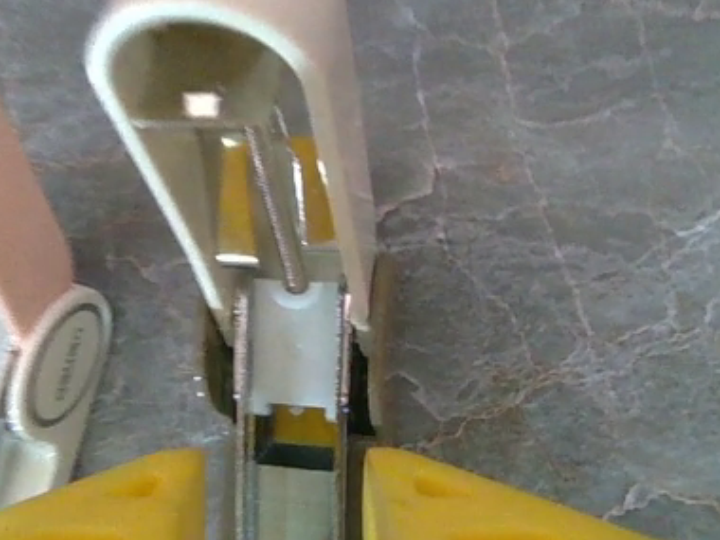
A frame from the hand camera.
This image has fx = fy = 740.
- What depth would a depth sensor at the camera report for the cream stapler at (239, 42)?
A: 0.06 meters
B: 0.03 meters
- A
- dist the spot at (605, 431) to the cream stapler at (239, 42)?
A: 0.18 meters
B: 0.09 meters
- B
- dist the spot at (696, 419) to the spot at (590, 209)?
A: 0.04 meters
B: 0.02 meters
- A
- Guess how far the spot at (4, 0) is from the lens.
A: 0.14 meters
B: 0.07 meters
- A
